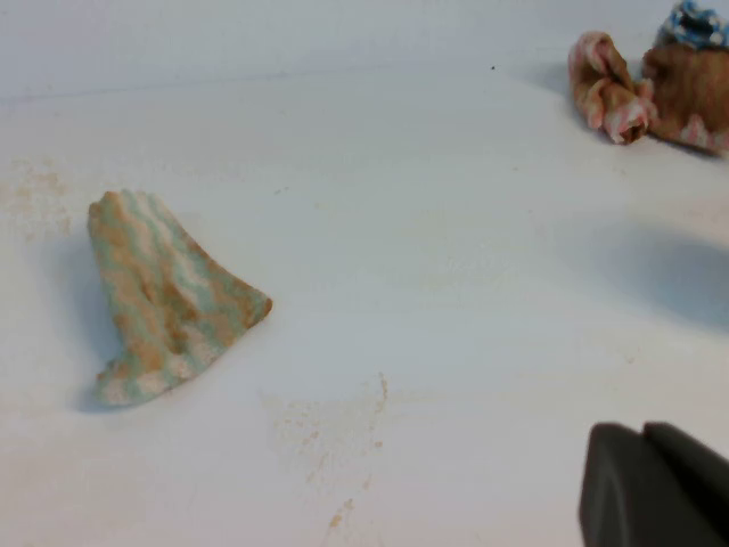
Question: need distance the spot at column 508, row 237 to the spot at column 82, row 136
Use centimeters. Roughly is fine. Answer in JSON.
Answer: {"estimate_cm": 29}

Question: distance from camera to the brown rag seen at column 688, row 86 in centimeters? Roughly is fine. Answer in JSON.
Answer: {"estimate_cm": 45}

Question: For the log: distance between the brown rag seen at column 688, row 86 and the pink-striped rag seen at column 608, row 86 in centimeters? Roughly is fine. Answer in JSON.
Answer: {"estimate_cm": 5}

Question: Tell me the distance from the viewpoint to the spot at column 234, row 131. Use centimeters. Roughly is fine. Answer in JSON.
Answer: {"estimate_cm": 46}

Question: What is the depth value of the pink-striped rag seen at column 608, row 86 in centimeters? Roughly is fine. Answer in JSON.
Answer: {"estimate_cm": 46}

